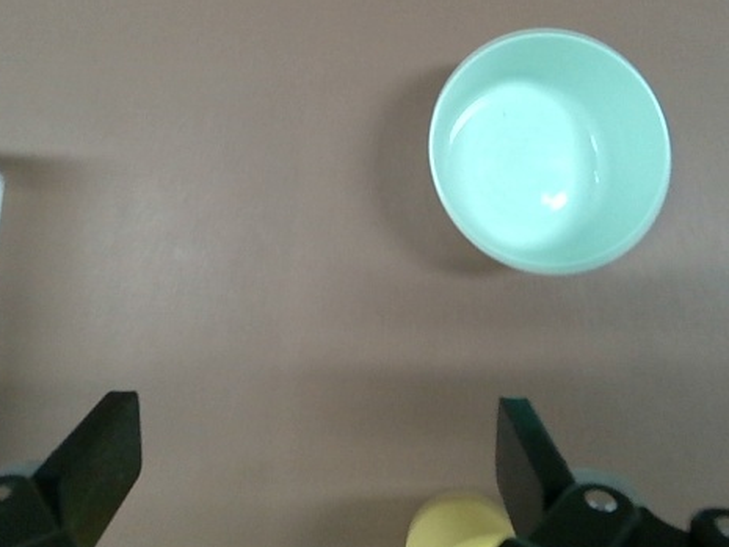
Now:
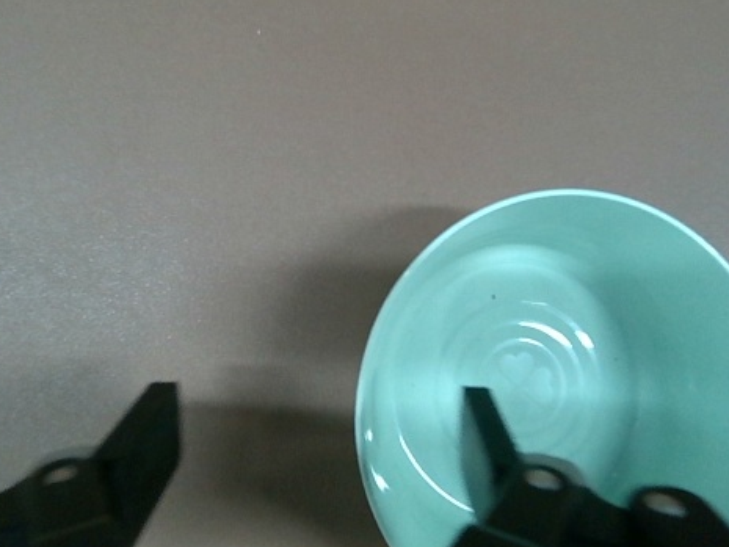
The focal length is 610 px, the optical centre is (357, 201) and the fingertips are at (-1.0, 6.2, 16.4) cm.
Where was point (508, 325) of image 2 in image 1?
[515, 128]
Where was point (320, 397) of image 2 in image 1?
[406, 176]
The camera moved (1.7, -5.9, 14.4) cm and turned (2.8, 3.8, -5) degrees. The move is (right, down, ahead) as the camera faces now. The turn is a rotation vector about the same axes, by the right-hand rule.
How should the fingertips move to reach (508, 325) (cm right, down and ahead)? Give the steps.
Match in image 1: (515, 128)
Lens distortion: small
With the camera's turn undone = (515, 128) rotated by (-2.8, -3.8, 5) degrees = (476, 171)
Disparity in y = 171 - 325 = -154 px
Pixels from centre = 171 - 201 = -30 px
Depth = (focal length · move down - pixels from centre · move ahead) / disparity = (610 · (-5.9) - (-30) · 14.4) / (-154) = (-3599 - (-432)) / (-154) = -3167 / (-154) = 20.6 cm
Right of the camera = (x - centre x) · depth / focal length = (508 - 357) · 20.6 / 610 = 5.1 cm
Down from the camera = (y - centre y) · depth / focal length = (325 - 201) · 20.6 / 610 = 4.2 cm
From the fingertips = (right, down, depth) - fingertips = (5.1, 4.2, 20.6) - (-1.0, 6.2, 16.4) = (6.1, -2.0, 4.2) cm
Between the fingers? no
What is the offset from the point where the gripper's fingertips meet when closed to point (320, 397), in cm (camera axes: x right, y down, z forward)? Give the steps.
Match in image 1: (406, 176)
Lens distortion: small
With the camera's turn undone = (406, 176) rotated by (-2.8, -3.8, 5) degrees = (366, 208)
Disparity in y = 208 - 397 = -189 px
Pixels from centre = 208 - 201 = 7 px
Depth = (focal length · move down - pixels from centre · move ahead) / disparity = (610 · (-5.9) - 7 · 14.4) / (-189) = (-3599 - 100.8) / (-189) = -3699.8 / (-189) = 19.6 cm
Right of the camera = (x - centre x) · depth / focal length = (320 - 357) · 19.6 / 610 = -1.2 cm
Down from the camera = (y - centre y) · depth / focal length = (397 - 201) · 19.6 / 610 = 6.3 cm
From the fingertips = (right, down, depth) - fingertips = (-1.2, 6.3, 19.6) - (-1.0, 6.2, 16.4) = (-0.2, 0.1, 3.2) cm
Between the fingers? no
